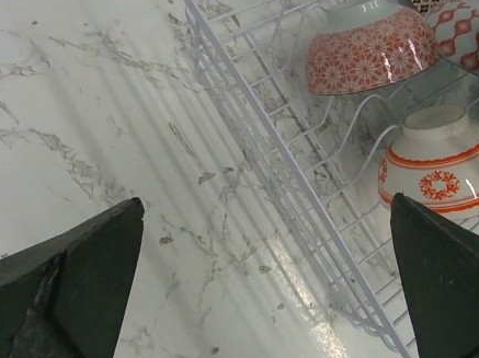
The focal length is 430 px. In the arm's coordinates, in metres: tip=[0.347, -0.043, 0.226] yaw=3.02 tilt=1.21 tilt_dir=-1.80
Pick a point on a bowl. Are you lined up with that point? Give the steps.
Bowl: at (447, 162)
Going straight down, the gripper lands at: (194, 257)
Gap right in the image ~ 0.163 m
Gap up in the image ~ 0.059 m
Image right, in the arm's axes = (cos(yaw), sin(yaw)) = (cos(3.02), sin(3.02)) = (-0.993, 0.121)
Image up, in the arm's axes = (-sin(yaw), cos(yaw)) = (-0.121, -0.993)
Move = gap right * image right + gap up * image up = 0.163 * (-0.993, 0.121) + 0.059 * (-0.121, -0.993) = (-0.169, -0.039) m
Goal = tip + move = (0.347, -0.043) + (-0.169, -0.039) = (0.178, -0.082) m
Length of the move = sqrt((-0.169)**2 + (-0.039)**2) = 0.173 m
Lined up (within 0.02 m)? 0.173 >= 0.02, so no
